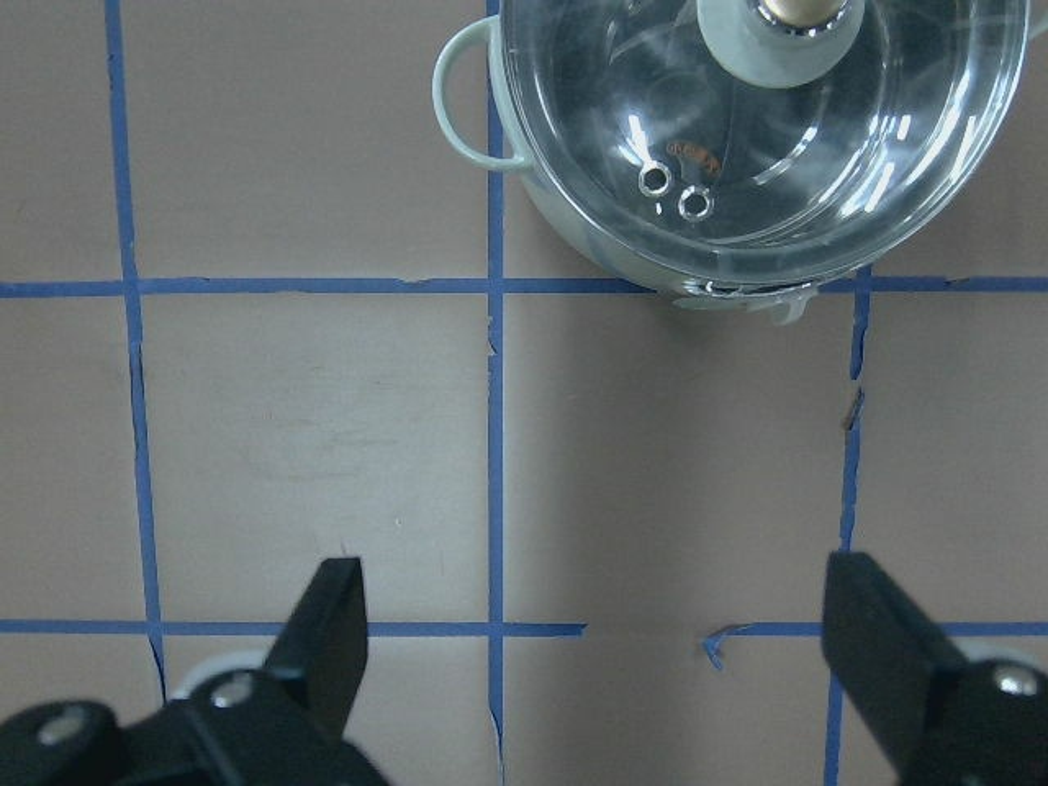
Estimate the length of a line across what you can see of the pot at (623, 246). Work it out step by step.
True span ≈ 23.7 cm
Edges: (469, 160), (980, 160)
Span in pixels = 980 − 469 = 511 px
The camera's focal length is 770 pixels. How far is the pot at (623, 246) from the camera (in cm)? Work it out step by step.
Depth = focal length × true span ÷ span in pixels = 770 × 23.7 ÷ 511 = 35.7 cm
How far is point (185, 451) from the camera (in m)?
0.514
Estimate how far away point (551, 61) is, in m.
0.404
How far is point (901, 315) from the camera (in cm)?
49.8
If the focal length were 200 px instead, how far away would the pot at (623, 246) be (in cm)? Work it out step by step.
Depth = focal length × true span ÷ span in pixels = 200 × 23.7 ÷ 511 = 9.3 cm
